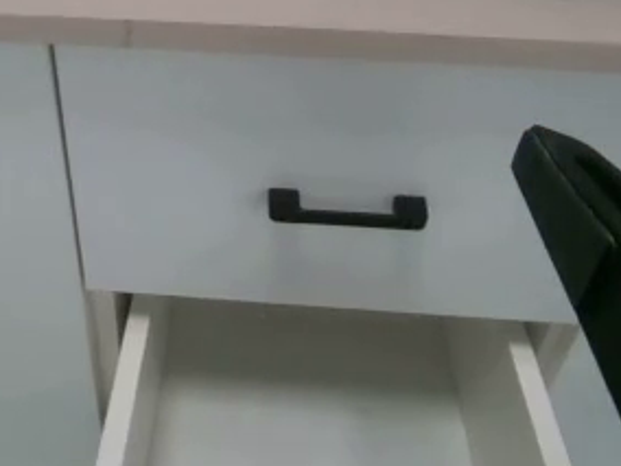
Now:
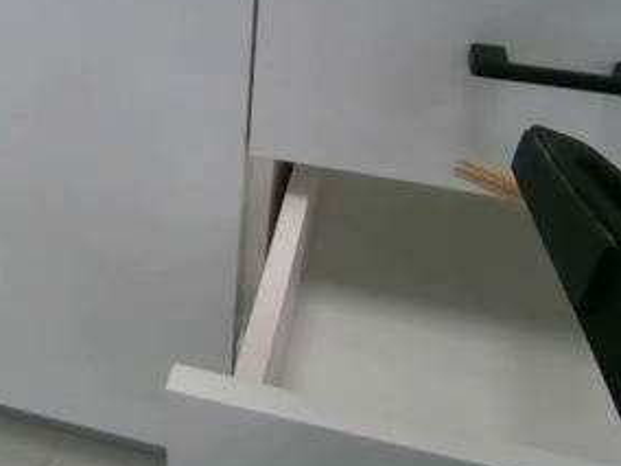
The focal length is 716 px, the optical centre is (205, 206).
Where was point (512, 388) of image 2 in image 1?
[360, 459]
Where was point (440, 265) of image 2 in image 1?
[291, 342]
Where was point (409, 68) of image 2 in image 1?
[219, 213]
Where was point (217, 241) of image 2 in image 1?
[72, 364]
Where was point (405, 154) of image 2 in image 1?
[229, 280]
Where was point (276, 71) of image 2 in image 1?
[98, 222]
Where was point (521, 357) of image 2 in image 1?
[366, 426]
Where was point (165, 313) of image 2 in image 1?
[34, 427]
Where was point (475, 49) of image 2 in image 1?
[272, 194]
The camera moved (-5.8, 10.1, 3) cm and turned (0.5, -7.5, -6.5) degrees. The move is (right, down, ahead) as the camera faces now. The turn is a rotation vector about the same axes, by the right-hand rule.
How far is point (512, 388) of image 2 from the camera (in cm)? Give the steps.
Match in image 1: (360, 459)
Lens distortion: small
Corrected for the turn = (360, 459) rotated by (-0.5, 7.5, 6.5) degrees = (430, 497)
Parallax in y = 497 - 388 = 109 px
Pixels from centre = 497 - 206 = 291 px
Depth = (focal length · move down - pixels from centre · move ahead) / parallax = (716 · 10.1 - 291 · 3) / 109 = (7231.6 - 873) / 109 = 6358.6 / 109 = 58.3 cm
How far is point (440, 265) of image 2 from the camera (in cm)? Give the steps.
Match in image 1: (291, 342)
Lens distortion: small
Corrected for the turn = (291, 342) rotated by (-0.5, 7.5, 6.5) degrees = (371, 366)
Parallax in y = 366 - 265 = 101 px
Pixels from centre = 366 - 206 = 160 px
Depth = (focal length · move down - pixels from centre · move ahead) / parallax = (716 · 10.1 - 160 · 3) / 101 = (7231.6 - 480) / 101 = 6751.6 / 101 = 66.8 cm
